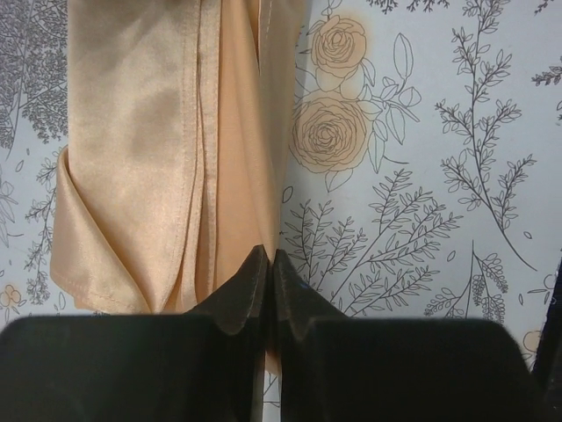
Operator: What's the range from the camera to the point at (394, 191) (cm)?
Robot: The point at (394, 191) sits about 16.6 cm away.
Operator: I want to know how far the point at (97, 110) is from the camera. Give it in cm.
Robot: Estimated at 18.7 cm.
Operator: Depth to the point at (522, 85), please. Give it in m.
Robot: Looks like 0.150 m.
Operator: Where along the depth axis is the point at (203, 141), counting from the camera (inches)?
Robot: Around 7.1 in.
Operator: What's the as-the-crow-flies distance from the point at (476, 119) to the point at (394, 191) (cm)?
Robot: Around 4.8 cm, point to point.
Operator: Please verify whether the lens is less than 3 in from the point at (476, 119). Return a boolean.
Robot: false
